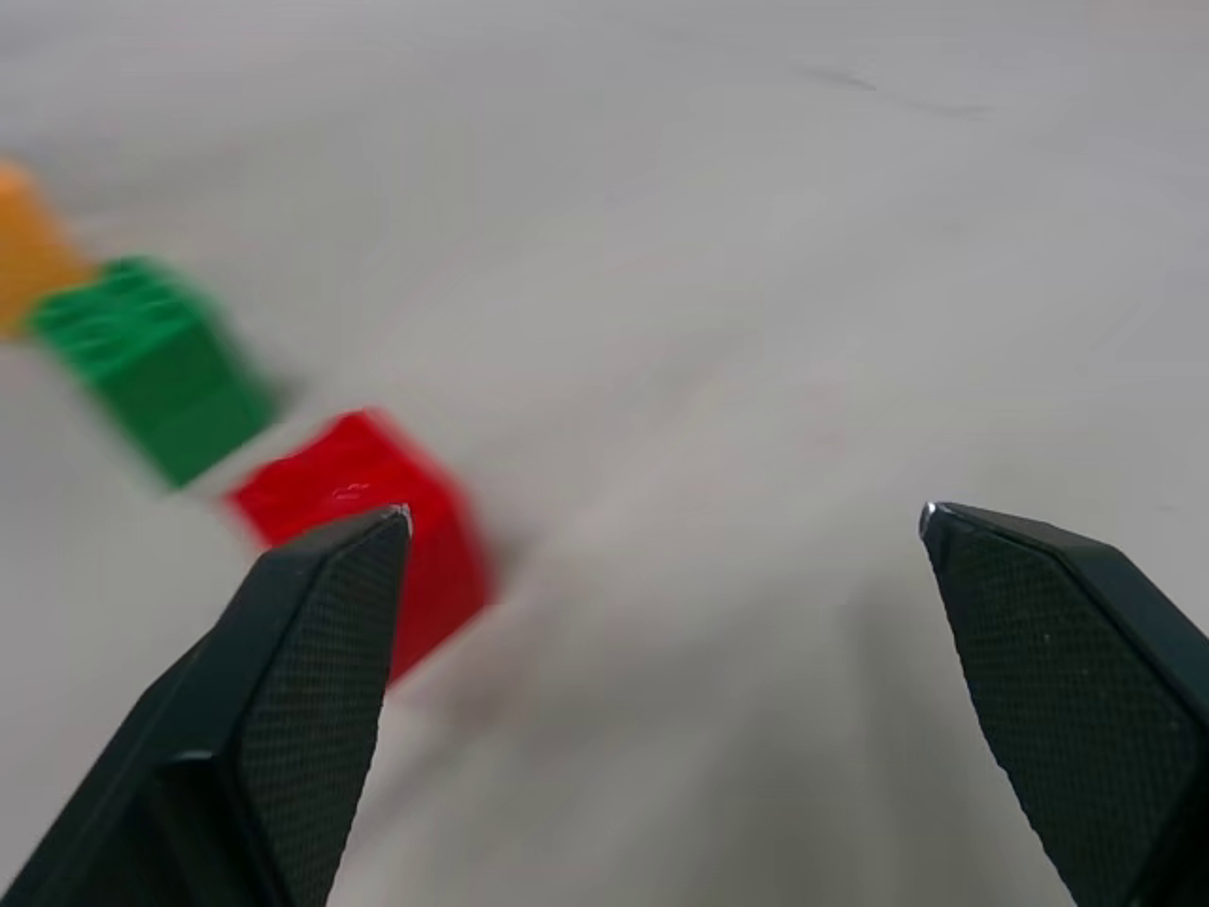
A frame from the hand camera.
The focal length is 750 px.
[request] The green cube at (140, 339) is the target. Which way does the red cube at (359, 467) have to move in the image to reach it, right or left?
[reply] left
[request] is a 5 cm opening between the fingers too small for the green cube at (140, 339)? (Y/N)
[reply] N
